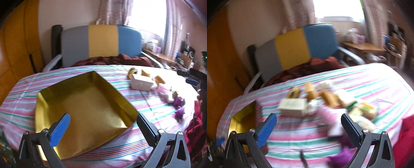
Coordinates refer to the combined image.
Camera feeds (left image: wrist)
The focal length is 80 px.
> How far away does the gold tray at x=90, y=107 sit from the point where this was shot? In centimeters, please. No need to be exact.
It's 27 centimeters away.
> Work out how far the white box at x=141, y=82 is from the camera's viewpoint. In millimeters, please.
Close to 309 millimeters.
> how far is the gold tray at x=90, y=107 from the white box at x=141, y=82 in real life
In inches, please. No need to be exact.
They're about 9 inches apart.
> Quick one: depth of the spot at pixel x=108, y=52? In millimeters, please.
The camera is 936 millimeters from the spot at pixel x=108, y=52.
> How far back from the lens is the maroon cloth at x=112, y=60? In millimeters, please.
I'd estimate 840 millimeters.
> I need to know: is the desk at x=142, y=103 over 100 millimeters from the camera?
yes
